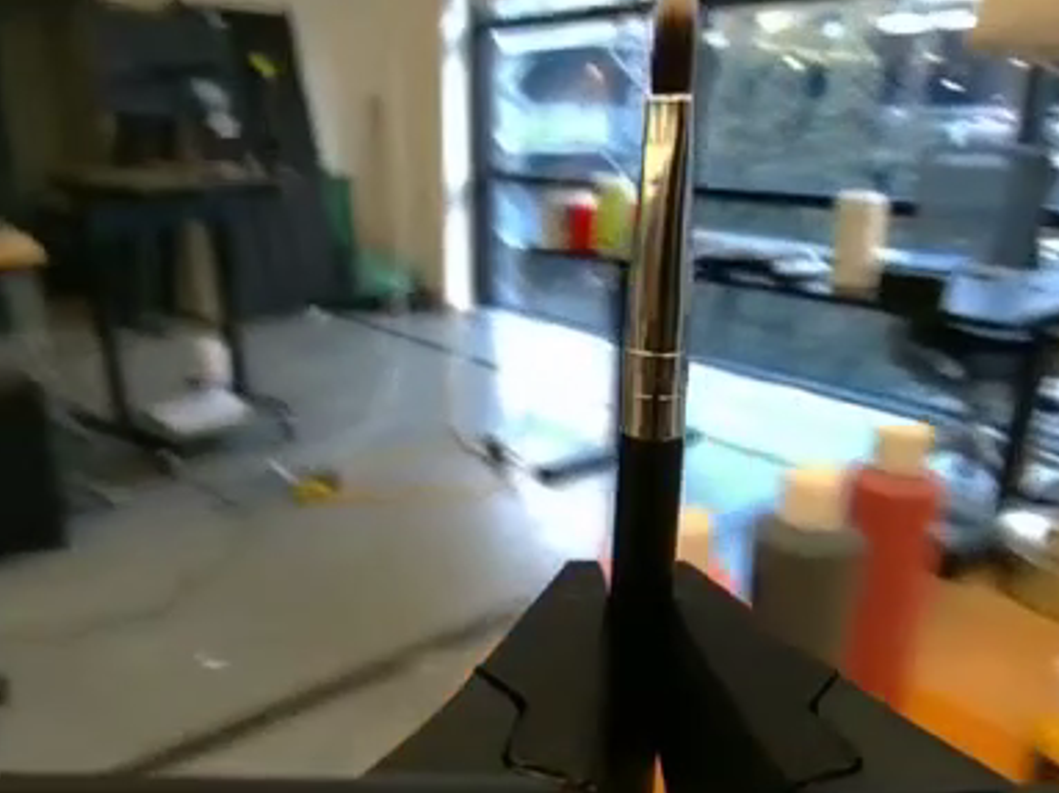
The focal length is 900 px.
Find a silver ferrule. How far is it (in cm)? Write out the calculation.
Location: (656, 302)
Opposite edges: (650, 438), (664, 99)
Span in the image = sqrt((664 - 650)**2 + (438 - 99)**2) = 339 px
True span ~ 3.4 cm
Depth = focal length * true span / span in the image = 900 * 3.4 / 339 = 9.0 cm
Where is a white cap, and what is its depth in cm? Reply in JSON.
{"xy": [811, 509], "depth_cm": 38.7}
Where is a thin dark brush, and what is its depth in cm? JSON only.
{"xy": [676, 12], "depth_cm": 9.1}
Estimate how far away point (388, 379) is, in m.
4.092
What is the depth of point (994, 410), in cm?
223.5
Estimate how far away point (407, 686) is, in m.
1.918
